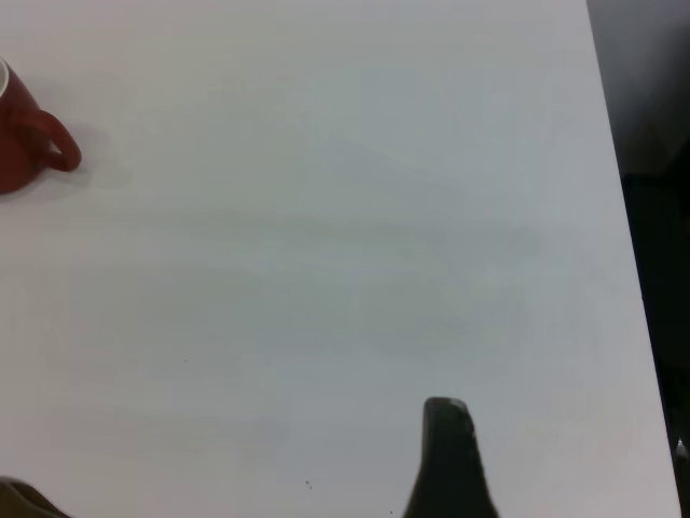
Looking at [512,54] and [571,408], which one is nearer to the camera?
[571,408]

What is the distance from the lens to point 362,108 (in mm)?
611

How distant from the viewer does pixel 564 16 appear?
26.76 inches

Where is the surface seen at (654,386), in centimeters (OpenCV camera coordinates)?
(23.4, 9.1, 49.1)

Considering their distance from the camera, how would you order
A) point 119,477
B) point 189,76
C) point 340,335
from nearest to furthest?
point 119,477 < point 340,335 < point 189,76

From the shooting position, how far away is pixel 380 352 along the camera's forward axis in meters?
0.495

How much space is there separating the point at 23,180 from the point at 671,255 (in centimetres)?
89.3

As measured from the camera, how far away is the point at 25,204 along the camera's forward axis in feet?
1.796

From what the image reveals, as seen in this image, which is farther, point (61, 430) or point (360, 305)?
point (360, 305)

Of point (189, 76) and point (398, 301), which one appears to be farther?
point (189, 76)

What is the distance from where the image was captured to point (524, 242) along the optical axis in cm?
54.7

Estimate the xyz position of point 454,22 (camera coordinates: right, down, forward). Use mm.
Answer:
(117, -246, 670)

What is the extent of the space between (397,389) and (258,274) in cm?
14.2

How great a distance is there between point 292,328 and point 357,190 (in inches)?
5.50

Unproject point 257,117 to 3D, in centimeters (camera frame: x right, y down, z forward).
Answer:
(-7.5, -13.5, 60.1)

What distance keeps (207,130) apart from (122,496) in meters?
0.316

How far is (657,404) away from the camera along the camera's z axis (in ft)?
1.589

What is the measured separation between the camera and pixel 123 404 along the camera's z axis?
47.0 centimetres

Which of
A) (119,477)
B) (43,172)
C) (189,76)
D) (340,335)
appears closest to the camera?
(119,477)

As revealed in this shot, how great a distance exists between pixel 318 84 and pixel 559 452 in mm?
383

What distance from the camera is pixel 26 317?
499 mm

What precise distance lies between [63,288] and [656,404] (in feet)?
1.489

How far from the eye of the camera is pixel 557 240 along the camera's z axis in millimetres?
549
